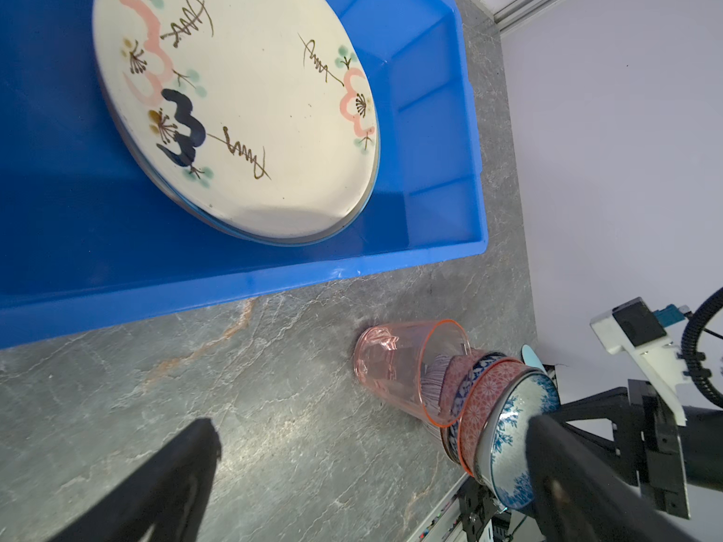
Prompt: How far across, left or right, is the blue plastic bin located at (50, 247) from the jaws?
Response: 170 millimetres left

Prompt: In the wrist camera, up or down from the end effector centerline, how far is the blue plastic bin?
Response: 14 millimetres up

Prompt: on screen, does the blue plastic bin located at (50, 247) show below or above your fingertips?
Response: above

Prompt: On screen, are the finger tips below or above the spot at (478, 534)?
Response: above

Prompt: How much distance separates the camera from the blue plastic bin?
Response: 174 millimetres

